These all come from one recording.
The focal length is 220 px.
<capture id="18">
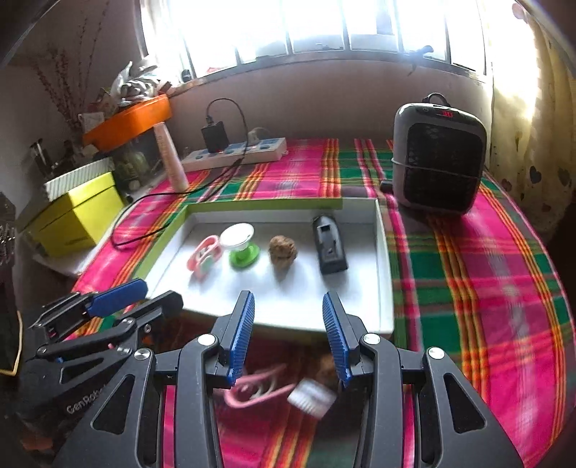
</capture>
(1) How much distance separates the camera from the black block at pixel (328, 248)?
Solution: About 8.0 inches
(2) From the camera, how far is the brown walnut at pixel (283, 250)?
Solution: About 8.0 inches
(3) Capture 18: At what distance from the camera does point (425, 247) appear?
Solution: About 8.1 inches
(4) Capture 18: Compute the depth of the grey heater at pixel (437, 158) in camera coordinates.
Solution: About 7.4 inches
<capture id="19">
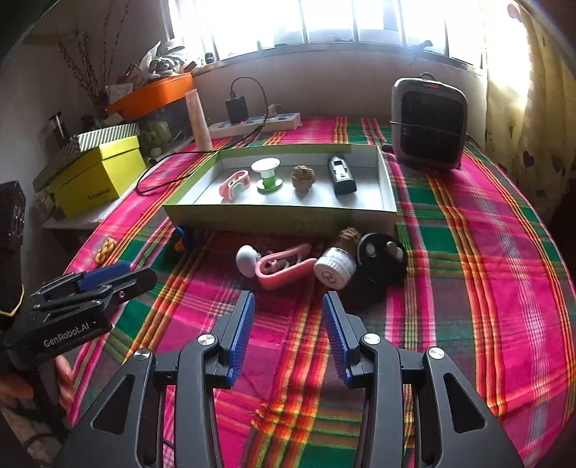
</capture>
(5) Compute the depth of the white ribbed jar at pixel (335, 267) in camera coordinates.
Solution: About 5.8 inches
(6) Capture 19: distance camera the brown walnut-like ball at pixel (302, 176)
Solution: About 9.6 inches
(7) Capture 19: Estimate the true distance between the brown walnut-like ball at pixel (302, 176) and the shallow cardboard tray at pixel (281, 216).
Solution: About 3.0 inches
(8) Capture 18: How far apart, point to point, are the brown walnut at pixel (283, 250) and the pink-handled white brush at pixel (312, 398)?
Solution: About 5.1 inches
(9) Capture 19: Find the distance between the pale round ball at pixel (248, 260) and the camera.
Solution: About 6.7 inches
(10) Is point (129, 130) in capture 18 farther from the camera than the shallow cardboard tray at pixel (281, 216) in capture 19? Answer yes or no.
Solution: Yes
